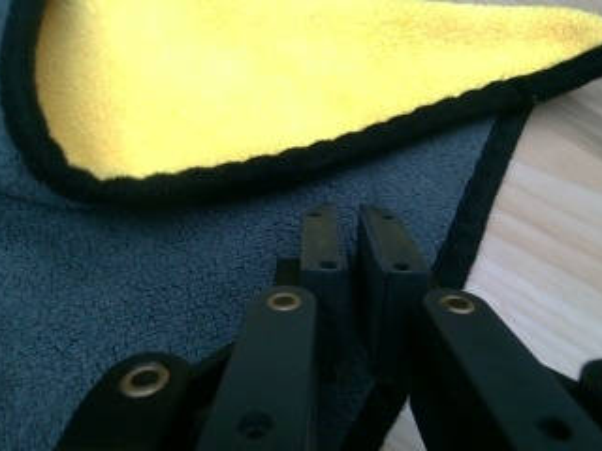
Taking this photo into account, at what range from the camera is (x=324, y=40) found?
145 mm

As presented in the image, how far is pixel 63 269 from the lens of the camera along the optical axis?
95mm

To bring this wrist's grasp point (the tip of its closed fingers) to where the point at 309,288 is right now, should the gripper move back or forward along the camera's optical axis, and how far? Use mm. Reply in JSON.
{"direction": "back", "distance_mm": 37}

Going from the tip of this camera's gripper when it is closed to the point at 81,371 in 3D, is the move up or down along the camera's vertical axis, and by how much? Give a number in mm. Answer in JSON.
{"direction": "down", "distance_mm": 24}

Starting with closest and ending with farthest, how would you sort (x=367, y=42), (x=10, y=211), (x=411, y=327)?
(x=411, y=327), (x=10, y=211), (x=367, y=42)

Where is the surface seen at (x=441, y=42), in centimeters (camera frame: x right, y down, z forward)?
(5.0, -6.5, 14.3)

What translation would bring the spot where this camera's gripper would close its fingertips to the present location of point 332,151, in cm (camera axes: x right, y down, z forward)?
(-0.3, -2.8, 0.5)

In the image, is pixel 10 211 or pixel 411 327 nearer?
pixel 411 327

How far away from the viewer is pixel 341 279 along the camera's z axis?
0.242 feet

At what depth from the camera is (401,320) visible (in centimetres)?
7.4

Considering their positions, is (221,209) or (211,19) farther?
(211,19)

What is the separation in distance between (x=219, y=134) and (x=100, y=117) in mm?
34

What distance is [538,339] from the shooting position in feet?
0.354

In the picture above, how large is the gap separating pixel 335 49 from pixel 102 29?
0.261 ft

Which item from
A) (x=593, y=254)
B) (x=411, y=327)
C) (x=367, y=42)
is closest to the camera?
(x=411, y=327)

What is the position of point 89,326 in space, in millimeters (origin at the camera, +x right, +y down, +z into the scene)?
(-46, 22, 89)

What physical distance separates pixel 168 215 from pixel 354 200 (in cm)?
4.9

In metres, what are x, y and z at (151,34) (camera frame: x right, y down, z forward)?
(-0.051, -0.065, 0.141)

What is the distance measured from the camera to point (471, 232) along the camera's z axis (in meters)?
0.111

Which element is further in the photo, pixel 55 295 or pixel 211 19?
pixel 211 19

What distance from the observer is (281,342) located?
0.059 metres

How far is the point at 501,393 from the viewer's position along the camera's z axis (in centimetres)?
4.9

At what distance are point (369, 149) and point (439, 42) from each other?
5.6 cm

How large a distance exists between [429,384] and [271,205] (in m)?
0.060

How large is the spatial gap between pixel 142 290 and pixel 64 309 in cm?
1.6

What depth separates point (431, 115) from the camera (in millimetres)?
129

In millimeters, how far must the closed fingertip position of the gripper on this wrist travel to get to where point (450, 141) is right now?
51
